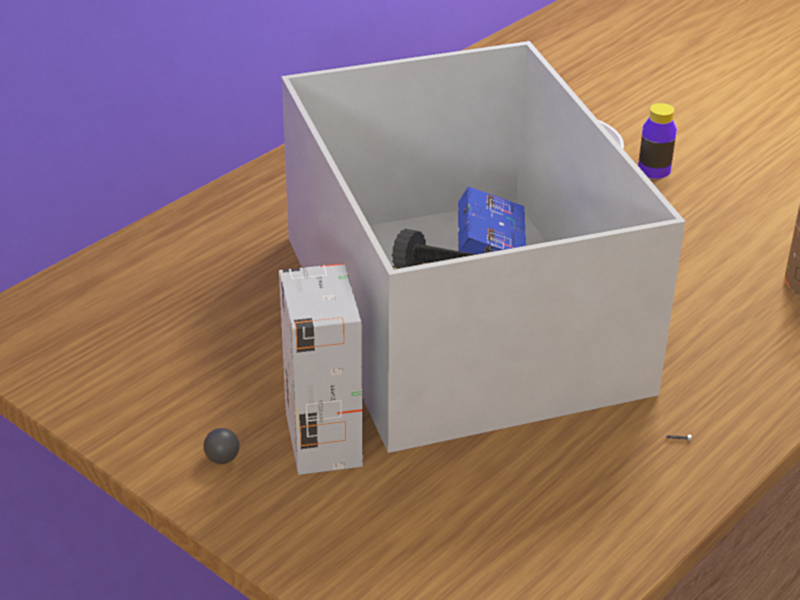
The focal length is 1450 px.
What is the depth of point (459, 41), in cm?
215.7
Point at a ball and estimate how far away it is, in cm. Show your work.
Pixel: (221, 446)
Edges: (203, 446), (239, 446)
Size in the image = 239 - 203 = 36 px
Actual size ≈ 3.5 cm
Depth = focal length · actual size / size in the image = 1450 · 3.5 / 36 = 141.0 cm
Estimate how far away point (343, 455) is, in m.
1.43
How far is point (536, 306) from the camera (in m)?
1.41
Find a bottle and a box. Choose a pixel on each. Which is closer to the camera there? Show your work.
Bottle: at (658, 142), depth ≈ 185.2 cm
Box: at (322, 367), depth ≈ 135.8 cm
Comparison: 135.8 < 185.2
Closer to the camera: box
